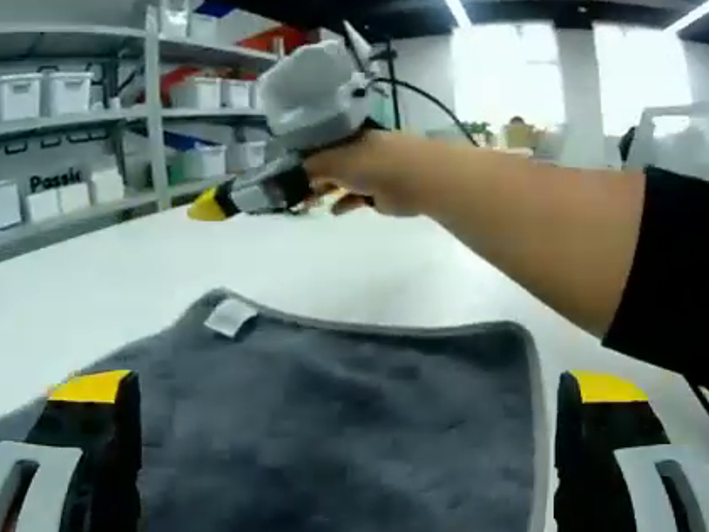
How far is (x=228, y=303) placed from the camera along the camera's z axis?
13.08 inches

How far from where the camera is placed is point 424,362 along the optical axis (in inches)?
10.25

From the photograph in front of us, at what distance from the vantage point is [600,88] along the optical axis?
3879 millimetres

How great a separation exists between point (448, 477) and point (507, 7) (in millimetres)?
5640

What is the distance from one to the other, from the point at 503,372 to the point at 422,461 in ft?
0.307

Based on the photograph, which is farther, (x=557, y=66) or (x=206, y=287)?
(x=557, y=66)

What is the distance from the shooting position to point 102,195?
192.4 centimetres

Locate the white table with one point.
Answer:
[16,316]

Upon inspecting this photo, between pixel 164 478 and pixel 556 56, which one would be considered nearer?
pixel 164 478

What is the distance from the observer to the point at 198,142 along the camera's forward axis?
3.082 m

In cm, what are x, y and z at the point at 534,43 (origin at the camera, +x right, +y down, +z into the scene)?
(274.0, -320.0, 407.8)

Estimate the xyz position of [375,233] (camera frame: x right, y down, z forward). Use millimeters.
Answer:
(37, -55, 621)

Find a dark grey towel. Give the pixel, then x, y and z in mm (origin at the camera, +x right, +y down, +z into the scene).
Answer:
(340, 450), at (-7, 108, 189)

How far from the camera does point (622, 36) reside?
131.31 inches

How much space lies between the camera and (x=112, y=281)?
461 mm

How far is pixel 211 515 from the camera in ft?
0.461

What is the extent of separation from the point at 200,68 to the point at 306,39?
199.9cm

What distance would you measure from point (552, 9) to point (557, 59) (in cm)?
79.6

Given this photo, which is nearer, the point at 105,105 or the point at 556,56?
the point at 105,105

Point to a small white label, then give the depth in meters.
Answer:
(230, 316), 0.320 meters
